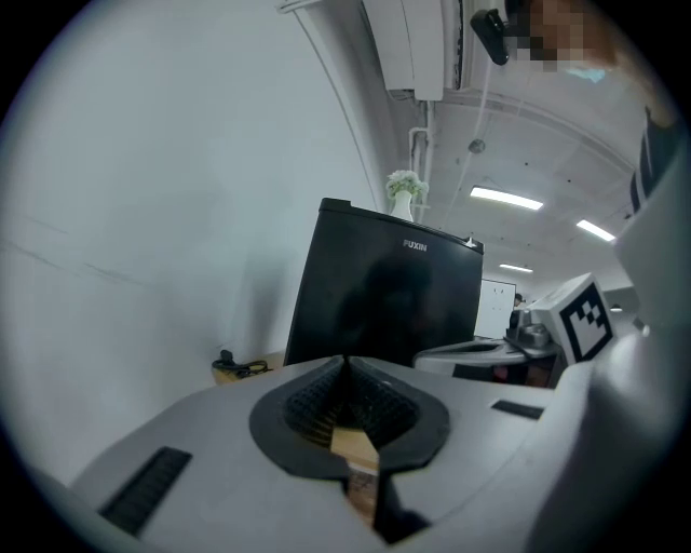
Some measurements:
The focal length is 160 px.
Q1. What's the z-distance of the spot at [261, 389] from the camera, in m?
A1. 0.062 m

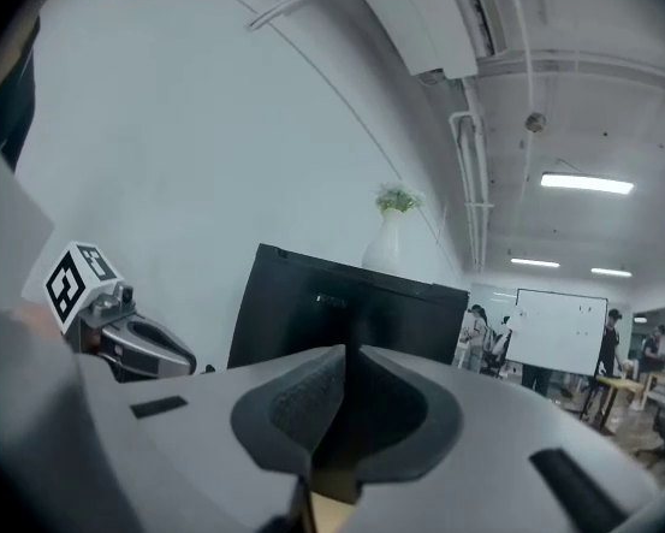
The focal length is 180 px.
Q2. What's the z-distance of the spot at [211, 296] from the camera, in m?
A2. 0.559 m

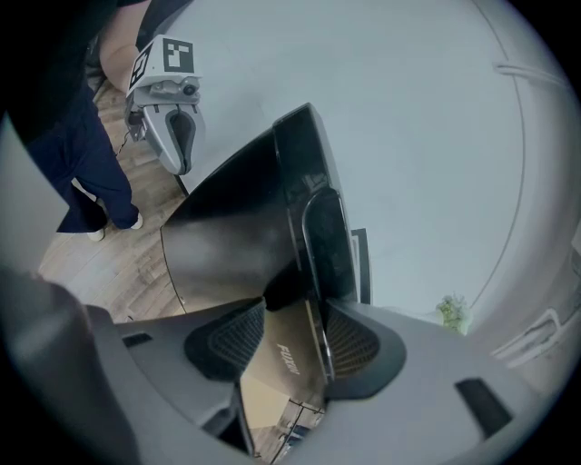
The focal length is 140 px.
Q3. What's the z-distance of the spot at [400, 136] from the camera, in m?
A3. 0.355 m

